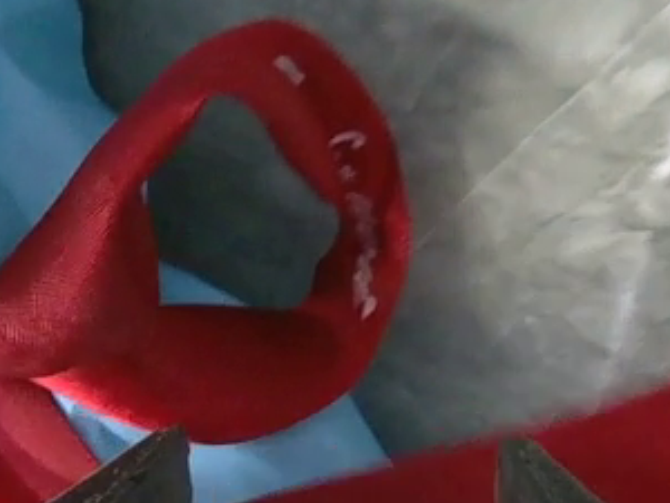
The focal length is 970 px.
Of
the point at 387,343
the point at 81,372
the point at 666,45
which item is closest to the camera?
the point at 666,45

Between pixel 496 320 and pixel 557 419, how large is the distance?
23mm

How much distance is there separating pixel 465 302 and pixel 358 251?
2.6cm

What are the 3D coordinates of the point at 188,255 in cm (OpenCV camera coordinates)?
(-3.1, 0.1, 20.9)

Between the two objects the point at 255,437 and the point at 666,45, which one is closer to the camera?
the point at 666,45

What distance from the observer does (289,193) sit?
184mm

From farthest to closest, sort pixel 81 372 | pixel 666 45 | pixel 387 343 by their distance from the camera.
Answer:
pixel 387 343 → pixel 81 372 → pixel 666 45

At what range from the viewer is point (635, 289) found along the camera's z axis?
154 mm

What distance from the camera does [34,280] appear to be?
0.148 meters

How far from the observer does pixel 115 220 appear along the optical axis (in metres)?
0.146

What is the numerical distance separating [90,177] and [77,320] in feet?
0.070

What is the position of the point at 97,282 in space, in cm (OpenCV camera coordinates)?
(-3.5, 0.5, 14.6)

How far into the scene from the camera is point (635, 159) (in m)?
0.143

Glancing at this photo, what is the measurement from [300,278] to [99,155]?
0.195ft

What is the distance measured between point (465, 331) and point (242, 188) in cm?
5.1

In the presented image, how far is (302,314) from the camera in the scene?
0.552 ft

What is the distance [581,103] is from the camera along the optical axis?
143mm

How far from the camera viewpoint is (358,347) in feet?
0.544

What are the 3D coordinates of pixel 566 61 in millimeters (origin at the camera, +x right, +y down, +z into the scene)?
(33, -27, 141)

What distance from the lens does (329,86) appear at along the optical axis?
0.496 ft

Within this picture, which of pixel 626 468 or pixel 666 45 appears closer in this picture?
pixel 666 45

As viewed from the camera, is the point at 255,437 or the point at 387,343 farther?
the point at 387,343
